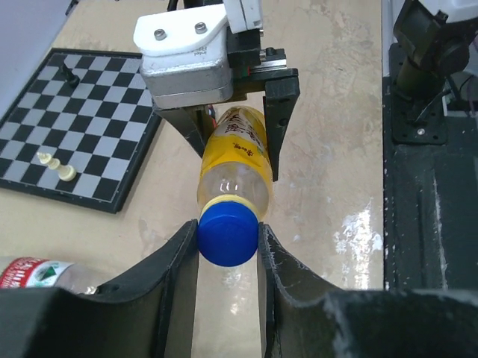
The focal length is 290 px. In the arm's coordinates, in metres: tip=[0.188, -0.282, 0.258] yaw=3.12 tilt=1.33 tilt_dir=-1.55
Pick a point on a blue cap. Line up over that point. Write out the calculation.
Blue cap: at (228, 230)
Where the gripper would land: (227, 229)
Error right in the picture ≈ 0.001 m
Error up in the picture ≈ -0.003 m
Picture right, in the arm's axes = (cos(yaw), sin(yaw)) = (cos(3.12), sin(3.12)) = (-1.000, 0.022)
Picture up, in the arm's axes = (-sin(yaw), cos(yaw)) = (-0.022, -1.000)
Move = error right · picture right + error up · picture up = 0.001 · (-1.000, 0.022) + (-0.003) · (-0.022, -1.000) = (-0.001, 0.003) m
Target = tip + move = (0.188, -0.282) + (-0.001, 0.003) = (0.187, -0.279) m
Length of the move = √((-0.001)² + 0.003²) = 0.003 m
Lined up before moving (within 0.02 m)? 0.003 < 0.02, so yes
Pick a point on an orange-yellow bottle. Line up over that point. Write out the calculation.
Orange-yellow bottle: at (234, 189)
Where the gripper would land: (227, 229)
Error right in the picture ≈ 0.001 m
Error up in the picture ≈ 0.025 m
Picture right, in the arm's axes = (cos(yaw), sin(yaw)) = (cos(3.12), sin(3.12)) = (-1.000, 0.022)
Picture up, in the arm's axes = (-sin(yaw), cos(yaw)) = (-0.022, -1.000)
Move = error right · picture right + error up · picture up = 0.001 · (-1.000, 0.022) + 0.025 · (-0.022, -1.000) = (-0.002, -0.025) m
Target = tip + move = (0.188, -0.282) + (-0.002, -0.025) = (0.186, -0.307) m
Length of the move = √((-0.002)² + (-0.025)²) = 0.025 m
Lined up before moving (within 0.02 m)? 0.025 ≥ 0.02, so no
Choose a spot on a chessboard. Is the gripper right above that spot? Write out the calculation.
Chessboard: at (97, 126)
Where the gripper would land: (227, 229)
Error right in the picture ≈ -0.279 m
Error up in the picture ≈ 0.266 m
Picture right, in the arm's axes = (cos(yaw), sin(yaw)) = (cos(3.12), sin(3.12)) = (-1.000, 0.022)
Picture up, in the arm's axes = (-sin(yaw), cos(yaw)) = (-0.022, -1.000)
Move = error right · picture right + error up · picture up = -0.279 · (-1.000, 0.022) + 0.266 · (-0.022, -1.000) = (0.273, -0.272) m
Target = tip + move = (0.188, -0.282) + (0.273, -0.272) = (0.461, -0.554) m
Length of the move = √(0.273² + (-0.272)²) = 0.385 m
Lined up (within 0.02 m)? 0.385 ≥ 0.02, so no
